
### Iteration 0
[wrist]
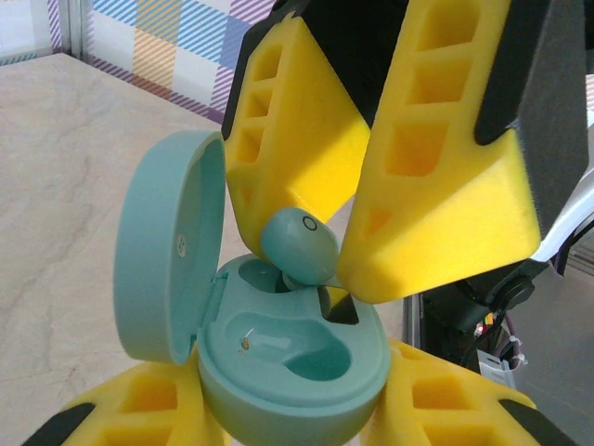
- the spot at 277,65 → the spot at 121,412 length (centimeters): 9.0
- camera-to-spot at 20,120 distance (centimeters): 49.3

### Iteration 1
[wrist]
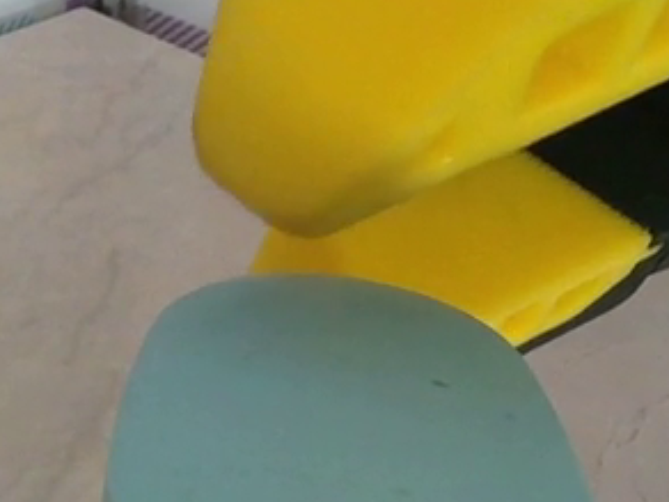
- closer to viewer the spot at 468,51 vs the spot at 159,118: spot at 468,51
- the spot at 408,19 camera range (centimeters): 6.8

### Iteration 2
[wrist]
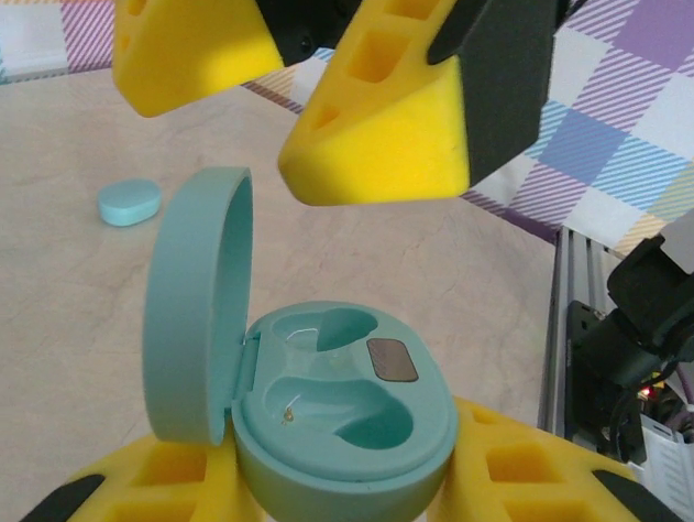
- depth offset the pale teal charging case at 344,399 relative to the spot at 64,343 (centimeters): -22.2

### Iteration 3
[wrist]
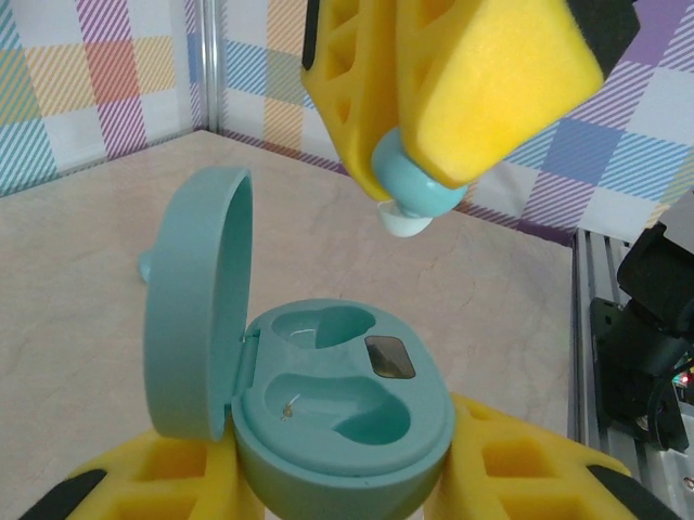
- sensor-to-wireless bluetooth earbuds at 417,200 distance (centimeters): 7.7
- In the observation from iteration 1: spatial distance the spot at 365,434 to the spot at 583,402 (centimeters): 41.5
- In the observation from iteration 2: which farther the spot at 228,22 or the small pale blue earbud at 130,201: small pale blue earbud at 130,201
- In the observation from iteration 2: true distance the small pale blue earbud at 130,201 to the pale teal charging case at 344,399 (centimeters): 38.6
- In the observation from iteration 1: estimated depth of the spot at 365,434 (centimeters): 7.1
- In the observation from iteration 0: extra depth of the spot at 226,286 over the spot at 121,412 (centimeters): 2.4
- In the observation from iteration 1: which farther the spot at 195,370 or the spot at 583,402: spot at 583,402
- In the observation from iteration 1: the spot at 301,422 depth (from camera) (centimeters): 7.1
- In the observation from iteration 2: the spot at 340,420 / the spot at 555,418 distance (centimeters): 37.6
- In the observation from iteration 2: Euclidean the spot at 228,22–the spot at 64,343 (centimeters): 26.4
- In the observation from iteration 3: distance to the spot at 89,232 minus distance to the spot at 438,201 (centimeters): 43.5
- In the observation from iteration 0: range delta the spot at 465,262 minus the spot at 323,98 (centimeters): -3.2
